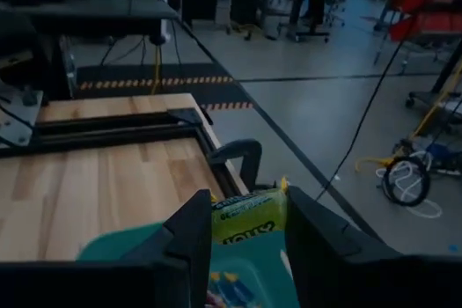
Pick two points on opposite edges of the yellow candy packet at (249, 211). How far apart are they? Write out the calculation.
Real span ≈ 1.4 cm
Edges: (244, 195), (258, 234)
Span in the image = √((258 - 244)² + (234 - 195)²) = 41 px
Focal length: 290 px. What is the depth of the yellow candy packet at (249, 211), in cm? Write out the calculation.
Depth = focal length × real span / span in the image = 290 × 1.4 / 41 = 9.9 cm
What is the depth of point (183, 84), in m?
2.665
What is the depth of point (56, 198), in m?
0.401
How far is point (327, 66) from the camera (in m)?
3.433
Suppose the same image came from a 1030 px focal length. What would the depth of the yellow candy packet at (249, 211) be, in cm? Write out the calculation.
Depth = focal length × real span / span in the image = 1030 × 1.4 / 41 = 35.2 cm
